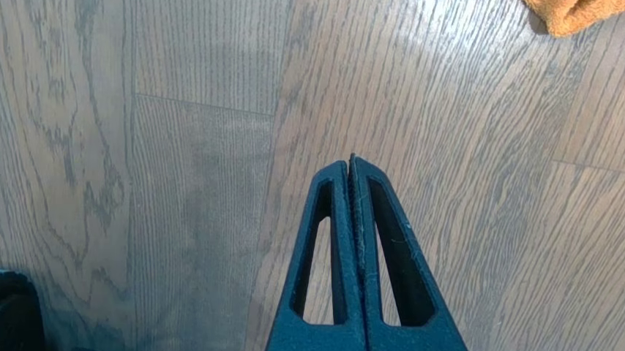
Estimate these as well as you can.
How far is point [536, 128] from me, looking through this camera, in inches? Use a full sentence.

Relative to the camera, point [536, 128] sits at a depth of 16.5 in.

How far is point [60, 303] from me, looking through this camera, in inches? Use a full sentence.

Relative to the camera, point [60, 303] sits at a depth of 19.7 in.

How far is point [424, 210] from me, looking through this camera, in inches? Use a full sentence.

Relative to the camera, point [424, 210] sits at a depth of 17.6 in.

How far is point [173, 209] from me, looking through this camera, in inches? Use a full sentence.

Relative to the camera, point [173, 209] sits at a depth of 18.0 in.

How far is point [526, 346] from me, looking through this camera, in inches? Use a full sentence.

Relative to the camera, point [526, 346] sits at a depth of 19.6 in.

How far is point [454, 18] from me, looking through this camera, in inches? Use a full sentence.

Relative to the camera, point [454, 18] sits at a depth of 15.4 in.

